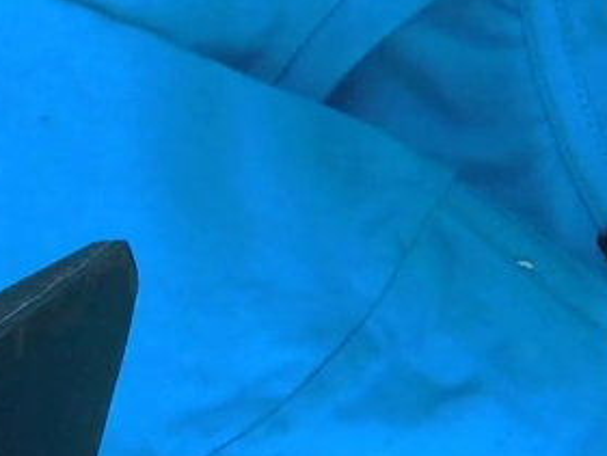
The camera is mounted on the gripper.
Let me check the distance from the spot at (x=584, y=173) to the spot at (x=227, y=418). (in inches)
4.4 inches
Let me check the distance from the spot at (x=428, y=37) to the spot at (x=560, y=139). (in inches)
1.6 inches
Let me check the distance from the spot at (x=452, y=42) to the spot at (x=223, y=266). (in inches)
3.2 inches
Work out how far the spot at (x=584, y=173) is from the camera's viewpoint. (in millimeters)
202 millimeters
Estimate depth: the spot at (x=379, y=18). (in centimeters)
20.3 centimeters
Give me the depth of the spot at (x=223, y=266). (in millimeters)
223 millimeters
